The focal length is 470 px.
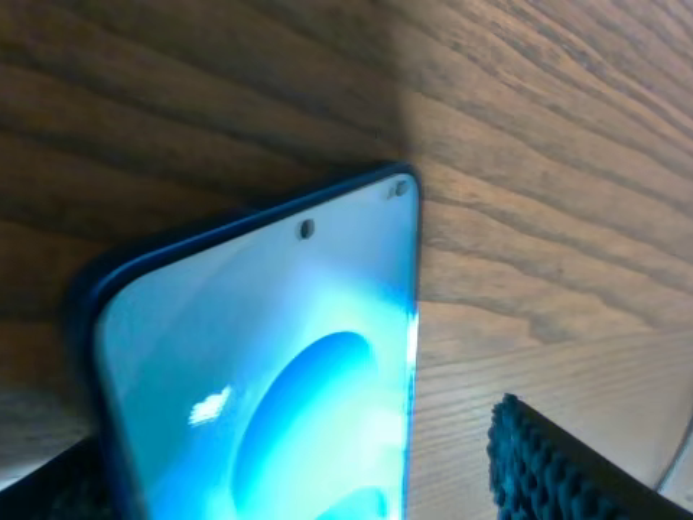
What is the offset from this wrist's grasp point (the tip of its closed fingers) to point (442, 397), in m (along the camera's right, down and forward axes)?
(0.034, 0.010, 0.053)

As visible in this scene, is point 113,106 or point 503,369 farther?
point 503,369

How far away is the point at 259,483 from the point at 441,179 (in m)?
0.078

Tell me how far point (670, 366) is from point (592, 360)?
97 mm

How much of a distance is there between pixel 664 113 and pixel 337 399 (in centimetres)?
15.6

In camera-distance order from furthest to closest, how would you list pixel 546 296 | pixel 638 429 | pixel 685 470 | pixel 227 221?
pixel 685 470 > pixel 638 429 > pixel 546 296 > pixel 227 221

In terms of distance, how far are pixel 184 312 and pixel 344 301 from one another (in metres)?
0.033

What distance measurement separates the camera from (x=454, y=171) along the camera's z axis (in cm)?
11.7

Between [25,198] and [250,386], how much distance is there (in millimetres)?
45

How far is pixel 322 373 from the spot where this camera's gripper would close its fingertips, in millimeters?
13

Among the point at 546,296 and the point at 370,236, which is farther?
the point at 546,296

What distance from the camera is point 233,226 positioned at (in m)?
0.081

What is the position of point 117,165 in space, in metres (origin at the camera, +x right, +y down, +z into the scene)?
(-0.037, -0.015, 0.074)

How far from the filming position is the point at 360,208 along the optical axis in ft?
0.292

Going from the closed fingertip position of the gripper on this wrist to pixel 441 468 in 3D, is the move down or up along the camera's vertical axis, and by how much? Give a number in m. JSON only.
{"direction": "down", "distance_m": 0.038}

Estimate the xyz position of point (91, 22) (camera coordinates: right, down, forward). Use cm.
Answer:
(-3.7, -3.4, 6.6)

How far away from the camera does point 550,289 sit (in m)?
0.163

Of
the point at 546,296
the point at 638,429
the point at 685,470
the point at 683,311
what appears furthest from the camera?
the point at 685,470

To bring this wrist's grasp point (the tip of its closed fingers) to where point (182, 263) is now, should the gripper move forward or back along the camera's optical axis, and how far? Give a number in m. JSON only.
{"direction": "back", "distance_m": 0.029}

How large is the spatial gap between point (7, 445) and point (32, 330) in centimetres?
2.2

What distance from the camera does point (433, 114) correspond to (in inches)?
4.24

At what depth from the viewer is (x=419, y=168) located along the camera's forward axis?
111mm

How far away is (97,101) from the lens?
7.0 cm

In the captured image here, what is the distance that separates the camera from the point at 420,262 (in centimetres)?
12.1

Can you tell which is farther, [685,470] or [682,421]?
[685,470]

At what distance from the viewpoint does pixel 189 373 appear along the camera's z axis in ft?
0.230

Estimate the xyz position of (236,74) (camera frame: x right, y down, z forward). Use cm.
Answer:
(-1.9, -3.2, 8.0)
